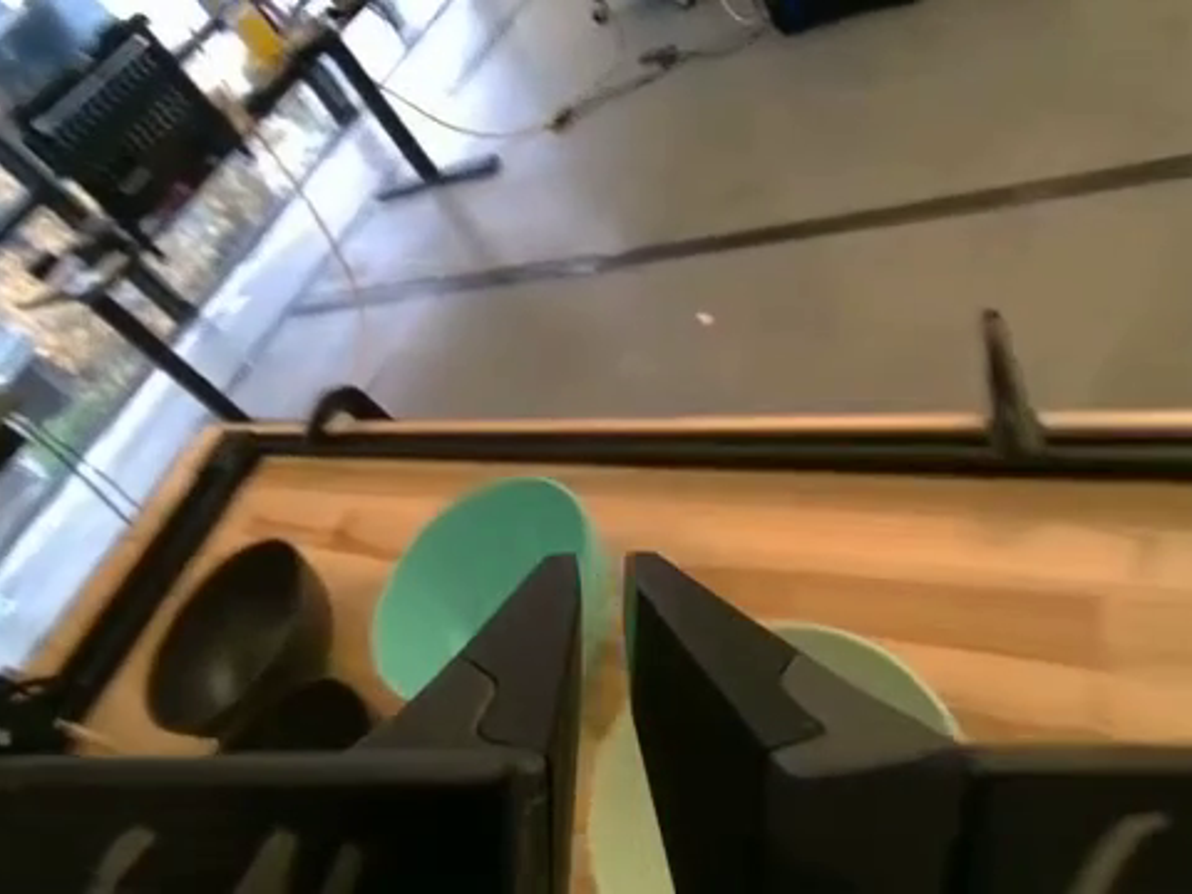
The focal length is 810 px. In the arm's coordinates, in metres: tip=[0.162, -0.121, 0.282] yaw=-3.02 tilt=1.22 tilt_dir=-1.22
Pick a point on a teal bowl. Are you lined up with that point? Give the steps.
Teal bowl: pixel (520, 522)
Spot straight below the gripper: below the picture
Offset right in the picture ~ -0.172 m
Offset up in the picture ~ 0.269 m
Picture right, in the arm's axes = (cos(yaw), sin(yaw)) = (cos(-3.02), sin(-3.02)) = (-0.993, -0.121)
Picture up, in the arm's axes = (-sin(yaw), cos(yaw)) = (0.121, -0.993)
Move = offset right * picture right + offset up * picture up = -0.172 * (-0.993, -0.121) + 0.269 * (0.121, -0.993) = (0.203, -0.246) m
Goal = tip + move = (0.162, -0.121) + (0.203, -0.246) = (0.365, -0.367) m
Length of the move = sqrt(0.203**2 + (-0.246)**2) = 0.319 m
Lined up (within 0.02 m)? 0.319 >= 0.02, so no
